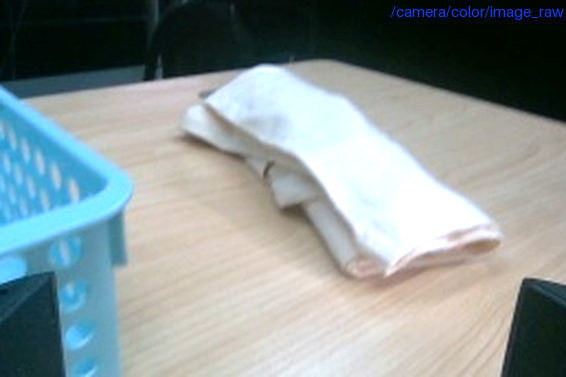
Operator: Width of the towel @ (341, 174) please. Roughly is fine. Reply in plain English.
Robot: I'd say 65 millimeters.
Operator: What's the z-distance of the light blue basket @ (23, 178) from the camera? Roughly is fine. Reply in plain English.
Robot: Its depth is about 201 millimeters.
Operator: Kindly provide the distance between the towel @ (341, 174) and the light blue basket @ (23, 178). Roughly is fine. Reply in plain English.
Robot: Estimated: 156 millimeters.
